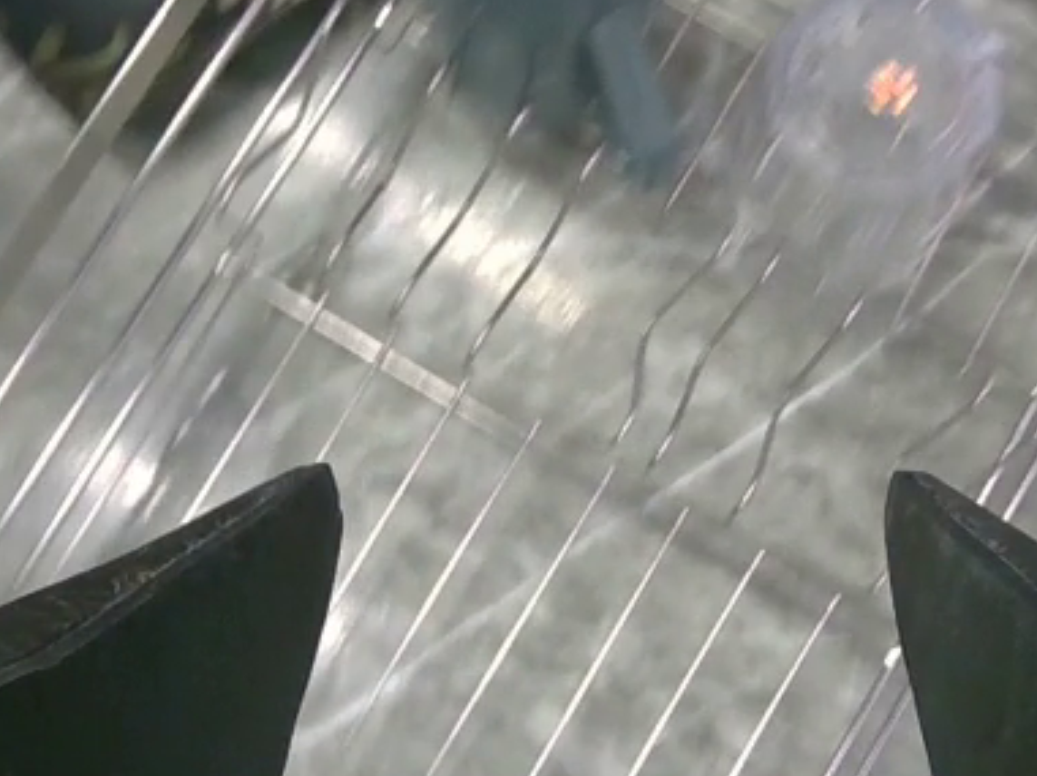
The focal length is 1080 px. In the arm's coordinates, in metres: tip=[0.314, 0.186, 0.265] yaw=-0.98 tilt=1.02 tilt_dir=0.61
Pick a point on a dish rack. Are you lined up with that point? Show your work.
Dish rack: pixel (608, 766)
Going straight down, the gripper lands at: (655, 505)
Error right in the image ≈ -0.017 m
Error up in the image ≈ -0.095 m
Image right, in the arm's axes = (cos(yaw), sin(yaw)) = (cos(-0.98), sin(-0.98)) = (0.557, -0.830)
Image up, in the arm's axes = (-sin(yaw), cos(yaw)) = (0.830, 0.557)
Move = error right × image right + error up × image up = -0.017 × (0.557, -0.830) + (-0.095) × (0.830, 0.557) = (-0.088, -0.039) m
New position = tip + move = (0.314, 0.186) + (-0.088, -0.039) = (0.226, 0.147) m
Distance to move = √((-0.088)² + (-0.039)²) = 0.096 m
Lined up (within 0.02 m)? 0.096 ≥ 0.02, so no
